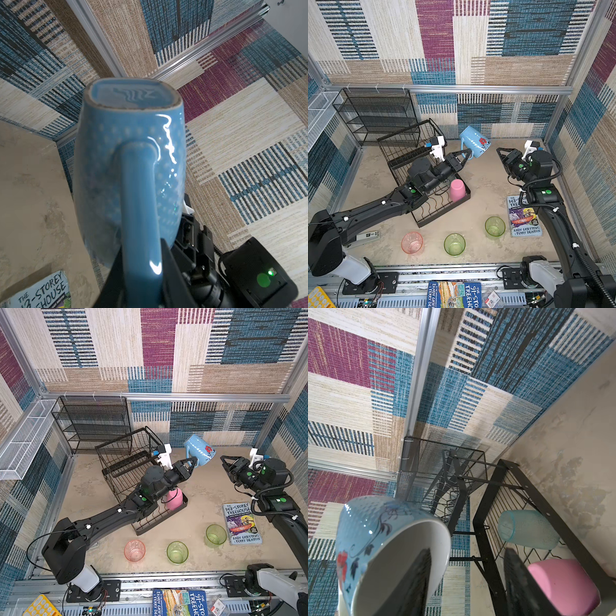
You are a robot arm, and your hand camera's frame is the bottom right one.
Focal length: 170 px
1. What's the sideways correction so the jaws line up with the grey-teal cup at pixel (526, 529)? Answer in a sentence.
The TCP must translate sideways to align with the grey-teal cup at pixel (526, 529), by 4.8 inches right.
